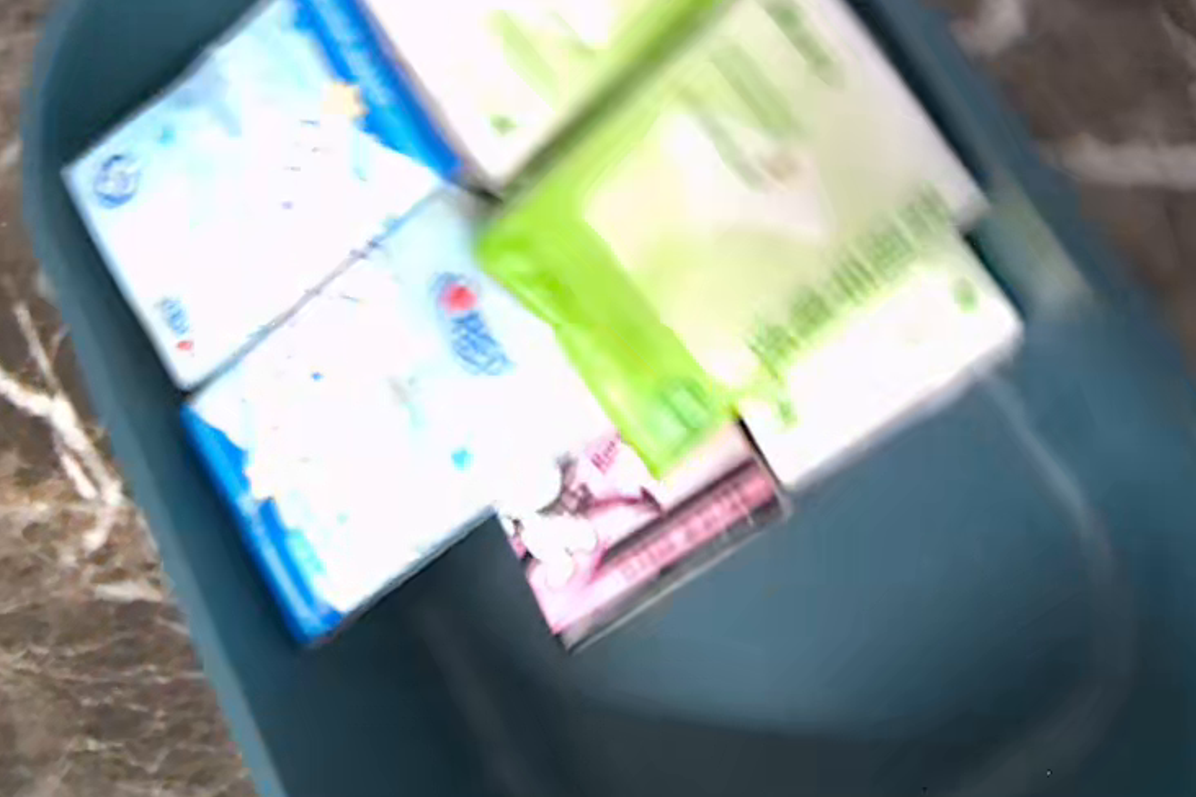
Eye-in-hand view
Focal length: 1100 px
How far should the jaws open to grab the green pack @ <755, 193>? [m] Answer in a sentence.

To grasp the green pack @ <755, 193>, the gripper must open about 0.072m.

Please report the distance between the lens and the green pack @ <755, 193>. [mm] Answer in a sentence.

The depth of the green pack @ <755, 193> is 189mm.

